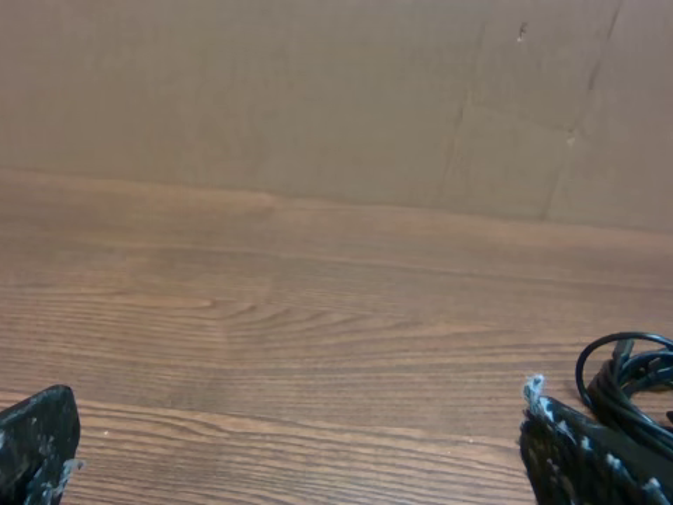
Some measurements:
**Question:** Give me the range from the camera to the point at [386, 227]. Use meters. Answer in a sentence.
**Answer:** Along the camera's viewing axis, the point at [386, 227] is 0.565 m out.

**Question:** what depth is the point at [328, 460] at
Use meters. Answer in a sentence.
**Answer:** In camera coordinates, the point at [328, 460] has a depth of 0.276 m.

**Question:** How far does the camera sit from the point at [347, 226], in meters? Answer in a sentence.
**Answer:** Measured from the camera, the point at [347, 226] is 0.558 m away.

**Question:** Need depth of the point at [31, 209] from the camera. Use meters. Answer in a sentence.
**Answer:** The point at [31, 209] appears at a camera distance of 0.512 m.

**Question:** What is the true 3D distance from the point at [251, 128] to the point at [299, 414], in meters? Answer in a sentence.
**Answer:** The segment joining the point at [251, 128] and the point at [299, 414] has a length of 0.398 m.

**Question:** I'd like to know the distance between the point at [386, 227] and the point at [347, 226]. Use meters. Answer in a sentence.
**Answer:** The vector from the point at [386, 227] to the point at [347, 226] has a length of 0.049 m.

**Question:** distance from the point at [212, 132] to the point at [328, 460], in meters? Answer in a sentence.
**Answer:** The distance of the point at [212, 132] from the point at [328, 460] is about 0.448 m.

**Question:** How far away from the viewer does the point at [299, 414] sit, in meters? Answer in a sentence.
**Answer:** The point at [299, 414] is at a depth of 0.303 m.

